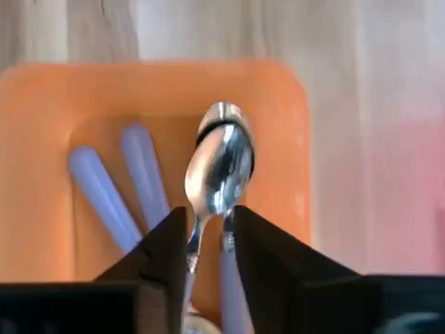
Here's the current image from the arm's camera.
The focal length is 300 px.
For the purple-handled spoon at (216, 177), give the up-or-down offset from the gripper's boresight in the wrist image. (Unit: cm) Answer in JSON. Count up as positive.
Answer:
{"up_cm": 0.5}
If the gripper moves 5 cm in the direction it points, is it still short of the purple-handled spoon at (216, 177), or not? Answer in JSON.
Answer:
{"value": false}
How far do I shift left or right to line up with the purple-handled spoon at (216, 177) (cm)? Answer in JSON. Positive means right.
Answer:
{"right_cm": 0.4}
